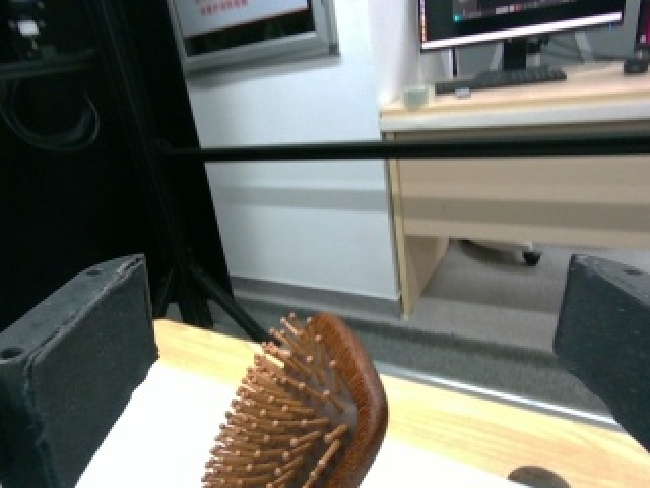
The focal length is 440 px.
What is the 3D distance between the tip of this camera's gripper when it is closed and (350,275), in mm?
1504

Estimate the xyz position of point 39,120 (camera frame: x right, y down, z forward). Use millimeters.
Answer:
(-833, -359, 1258)

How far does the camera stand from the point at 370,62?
1251 mm

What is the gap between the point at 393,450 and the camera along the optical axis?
1.247 ft

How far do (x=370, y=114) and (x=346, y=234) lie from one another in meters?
0.42

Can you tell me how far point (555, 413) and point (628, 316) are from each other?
4.203 feet

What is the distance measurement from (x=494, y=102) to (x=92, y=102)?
118.6 centimetres

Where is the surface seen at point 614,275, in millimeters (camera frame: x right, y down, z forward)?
(54, 6, 83)

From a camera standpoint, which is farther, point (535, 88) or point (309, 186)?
point (309, 186)

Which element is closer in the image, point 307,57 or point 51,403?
point 51,403

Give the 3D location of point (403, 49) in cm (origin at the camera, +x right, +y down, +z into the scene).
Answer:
(25.1, -62.4, 142.1)

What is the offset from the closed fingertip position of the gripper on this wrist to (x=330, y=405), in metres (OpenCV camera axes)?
(-0.004, 0.057, 0.060)

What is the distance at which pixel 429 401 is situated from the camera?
44.8cm

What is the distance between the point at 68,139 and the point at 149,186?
268 mm

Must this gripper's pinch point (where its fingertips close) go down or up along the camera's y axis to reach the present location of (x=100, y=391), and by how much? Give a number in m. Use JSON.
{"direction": "down", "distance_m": 0.019}

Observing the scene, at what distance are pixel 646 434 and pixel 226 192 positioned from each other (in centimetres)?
171.4

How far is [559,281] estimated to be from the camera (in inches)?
65.82

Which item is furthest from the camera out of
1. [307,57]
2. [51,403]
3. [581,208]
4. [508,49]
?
[508,49]

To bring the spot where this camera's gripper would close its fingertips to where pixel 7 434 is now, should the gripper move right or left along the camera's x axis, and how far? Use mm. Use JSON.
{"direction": "left", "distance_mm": 50}

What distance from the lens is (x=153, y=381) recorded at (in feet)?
1.67

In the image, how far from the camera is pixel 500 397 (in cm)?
121.8

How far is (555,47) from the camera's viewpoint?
1.66 m

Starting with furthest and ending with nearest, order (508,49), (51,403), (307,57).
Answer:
(508,49)
(307,57)
(51,403)

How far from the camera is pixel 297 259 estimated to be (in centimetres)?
168.7

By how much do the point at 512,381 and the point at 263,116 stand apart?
1127 mm

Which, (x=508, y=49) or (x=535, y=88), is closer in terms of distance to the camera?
(x=535, y=88)

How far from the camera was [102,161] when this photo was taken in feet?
4.63
